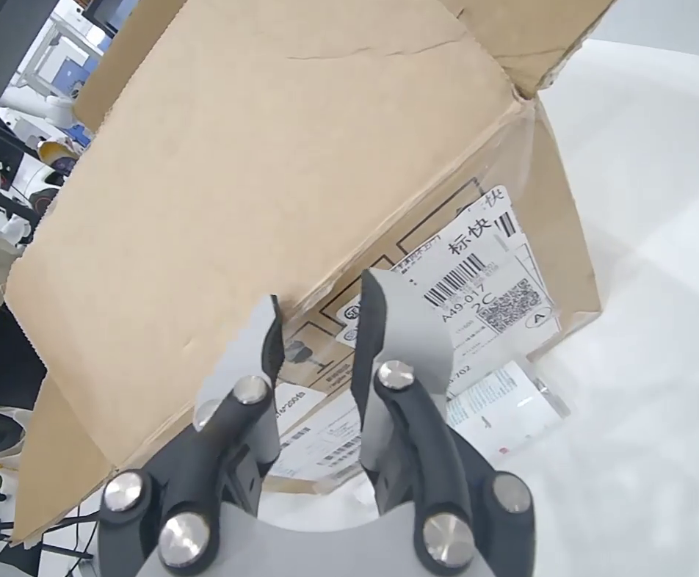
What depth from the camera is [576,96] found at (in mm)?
289

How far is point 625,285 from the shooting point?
213 millimetres

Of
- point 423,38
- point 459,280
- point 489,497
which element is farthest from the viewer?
point 459,280

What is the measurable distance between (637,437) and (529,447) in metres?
0.054

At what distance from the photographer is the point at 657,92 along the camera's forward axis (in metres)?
0.245

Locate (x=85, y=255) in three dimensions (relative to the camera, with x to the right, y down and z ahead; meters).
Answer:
(-0.138, -0.016, 0.176)

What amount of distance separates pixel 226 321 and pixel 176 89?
0.367ft

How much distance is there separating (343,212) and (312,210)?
0.042ft

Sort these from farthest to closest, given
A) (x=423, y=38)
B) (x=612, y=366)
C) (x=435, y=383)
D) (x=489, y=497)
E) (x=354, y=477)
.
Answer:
(x=354, y=477)
(x=612, y=366)
(x=423, y=38)
(x=435, y=383)
(x=489, y=497)

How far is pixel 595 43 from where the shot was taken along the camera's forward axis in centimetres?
30.0

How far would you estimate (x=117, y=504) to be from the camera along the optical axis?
6.3cm

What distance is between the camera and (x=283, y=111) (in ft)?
0.443

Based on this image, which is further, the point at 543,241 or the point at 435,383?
the point at 543,241

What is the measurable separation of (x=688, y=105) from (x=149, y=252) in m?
0.345

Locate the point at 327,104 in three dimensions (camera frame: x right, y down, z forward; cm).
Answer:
(-0.9, -6.6, 12.8)

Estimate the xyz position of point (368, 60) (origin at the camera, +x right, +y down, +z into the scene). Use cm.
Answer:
(0.6, -8.0, 12.3)

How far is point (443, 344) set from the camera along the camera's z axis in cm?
9.4

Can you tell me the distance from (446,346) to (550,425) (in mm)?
152

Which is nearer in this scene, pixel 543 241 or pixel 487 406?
pixel 543 241

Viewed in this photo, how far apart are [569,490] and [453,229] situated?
0.163 metres

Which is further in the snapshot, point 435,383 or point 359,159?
point 359,159

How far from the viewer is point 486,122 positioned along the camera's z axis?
4.36 inches

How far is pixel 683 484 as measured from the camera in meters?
0.163
